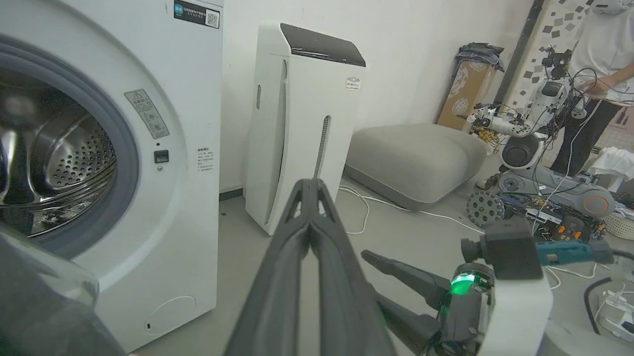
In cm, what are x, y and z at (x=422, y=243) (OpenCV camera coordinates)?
(50.1, 32.7, 109.8)

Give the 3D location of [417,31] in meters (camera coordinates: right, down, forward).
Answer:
(0.681, -0.918, 1.534)

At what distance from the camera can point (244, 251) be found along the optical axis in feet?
2.89

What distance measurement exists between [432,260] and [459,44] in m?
1.88

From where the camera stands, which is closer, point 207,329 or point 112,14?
point 112,14

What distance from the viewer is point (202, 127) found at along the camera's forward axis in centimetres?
41.6

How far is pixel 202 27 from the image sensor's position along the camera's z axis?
35.8 cm

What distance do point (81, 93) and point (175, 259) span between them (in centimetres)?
34.1

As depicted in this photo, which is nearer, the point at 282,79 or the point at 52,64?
the point at 52,64

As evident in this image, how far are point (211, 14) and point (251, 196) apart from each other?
2.430 feet

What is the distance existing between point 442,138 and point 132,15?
161.8cm

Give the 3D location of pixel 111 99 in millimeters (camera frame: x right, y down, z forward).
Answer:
(-286, -104, 333)

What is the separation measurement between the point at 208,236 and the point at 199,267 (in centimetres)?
8.5

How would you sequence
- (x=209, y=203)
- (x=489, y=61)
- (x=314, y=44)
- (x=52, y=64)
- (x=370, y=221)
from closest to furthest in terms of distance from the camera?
(x=52, y=64), (x=209, y=203), (x=314, y=44), (x=370, y=221), (x=489, y=61)

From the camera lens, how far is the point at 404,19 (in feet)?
4.61

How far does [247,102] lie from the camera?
3.317ft

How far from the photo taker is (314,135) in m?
0.84

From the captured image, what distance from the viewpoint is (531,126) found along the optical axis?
112.2 cm

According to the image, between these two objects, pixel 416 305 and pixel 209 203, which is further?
pixel 416 305

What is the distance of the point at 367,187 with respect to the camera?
145.5cm

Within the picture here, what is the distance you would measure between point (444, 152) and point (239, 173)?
105.8 centimetres

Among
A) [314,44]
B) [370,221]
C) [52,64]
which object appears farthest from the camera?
[370,221]

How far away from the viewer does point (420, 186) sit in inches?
48.10
